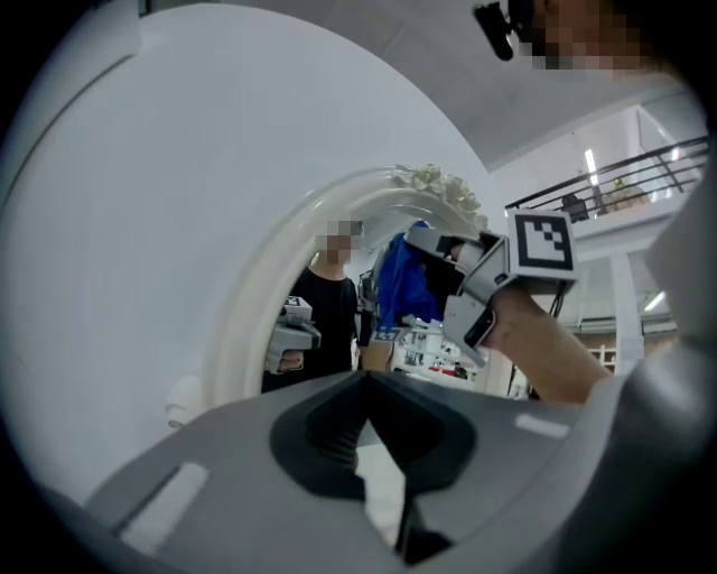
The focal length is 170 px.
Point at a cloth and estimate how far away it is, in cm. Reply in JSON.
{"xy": [404, 292], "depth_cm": 21.9}
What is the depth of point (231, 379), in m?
0.109
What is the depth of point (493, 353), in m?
0.332
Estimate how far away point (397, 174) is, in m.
0.212
